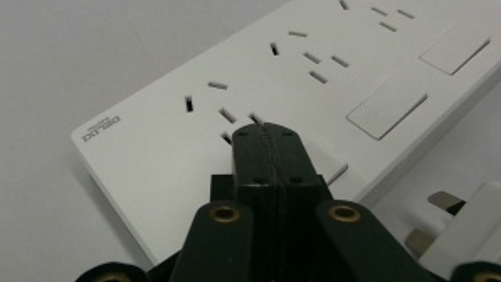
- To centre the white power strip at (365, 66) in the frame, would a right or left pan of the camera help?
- Right.
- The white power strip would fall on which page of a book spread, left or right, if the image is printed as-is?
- Right.
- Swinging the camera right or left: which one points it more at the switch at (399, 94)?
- Right.
